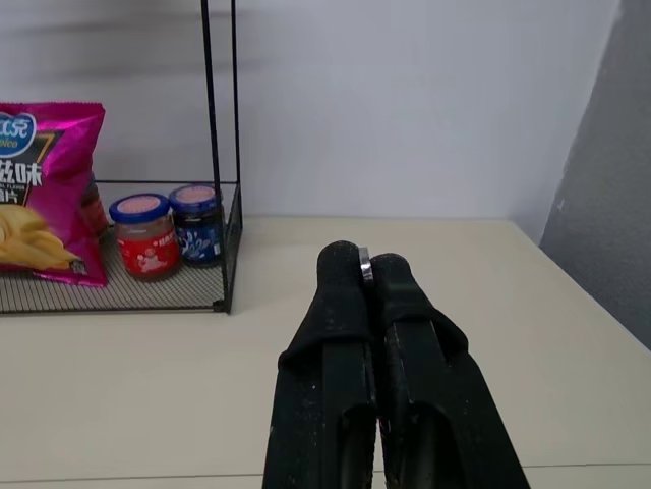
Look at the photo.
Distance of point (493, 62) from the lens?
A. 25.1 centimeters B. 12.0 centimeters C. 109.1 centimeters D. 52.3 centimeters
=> D
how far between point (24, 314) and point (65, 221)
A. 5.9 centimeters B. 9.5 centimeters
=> B
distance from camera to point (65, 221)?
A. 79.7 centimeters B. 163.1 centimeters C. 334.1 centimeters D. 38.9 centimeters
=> D
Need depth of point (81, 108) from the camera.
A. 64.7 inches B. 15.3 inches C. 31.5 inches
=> B
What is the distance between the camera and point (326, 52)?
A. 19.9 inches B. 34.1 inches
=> A
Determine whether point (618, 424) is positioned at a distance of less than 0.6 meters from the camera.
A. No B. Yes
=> B
